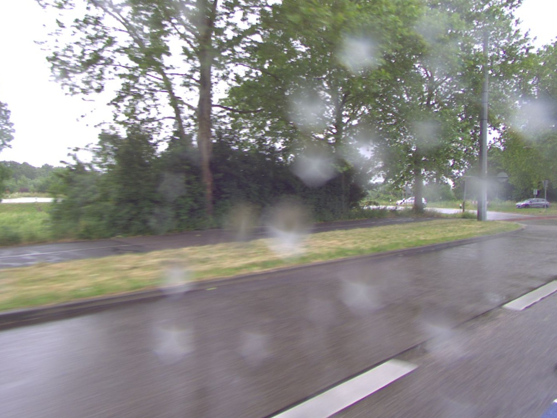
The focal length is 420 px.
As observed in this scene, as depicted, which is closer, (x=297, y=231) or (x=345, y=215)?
(x=297, y=231)

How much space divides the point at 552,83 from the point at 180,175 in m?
46.8

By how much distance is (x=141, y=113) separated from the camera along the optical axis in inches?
778

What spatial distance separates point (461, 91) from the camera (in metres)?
27.9

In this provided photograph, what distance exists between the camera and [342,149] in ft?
67.8

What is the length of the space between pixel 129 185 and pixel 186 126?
8135mm

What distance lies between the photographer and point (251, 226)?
18108 mm

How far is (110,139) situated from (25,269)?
24.7 feet

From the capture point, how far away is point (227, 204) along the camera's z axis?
1735cm

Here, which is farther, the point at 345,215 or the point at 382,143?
the point at 345,215

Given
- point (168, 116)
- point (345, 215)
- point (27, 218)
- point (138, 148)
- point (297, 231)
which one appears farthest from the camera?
point (345, 215)

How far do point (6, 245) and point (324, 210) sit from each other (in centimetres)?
1680

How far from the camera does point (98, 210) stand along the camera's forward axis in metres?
13.0

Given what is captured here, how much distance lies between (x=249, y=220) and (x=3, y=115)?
1399 inches

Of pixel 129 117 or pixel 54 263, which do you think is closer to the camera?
pixel 54 263

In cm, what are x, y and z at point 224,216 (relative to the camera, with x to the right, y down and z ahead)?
(-219, 28, 1654)

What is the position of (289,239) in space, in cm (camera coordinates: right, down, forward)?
(31, 92, 1298)

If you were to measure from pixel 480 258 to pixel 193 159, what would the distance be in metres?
10.2

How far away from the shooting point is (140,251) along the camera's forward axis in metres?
9.88

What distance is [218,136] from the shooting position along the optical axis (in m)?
17.7

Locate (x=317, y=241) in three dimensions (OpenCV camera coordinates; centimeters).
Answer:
(112, 93, 1269)

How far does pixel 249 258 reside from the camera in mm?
9073

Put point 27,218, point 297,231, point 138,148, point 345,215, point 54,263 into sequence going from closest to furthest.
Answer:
point 54,263
point 27,218
point 138,148
point 297,231
point 345,215
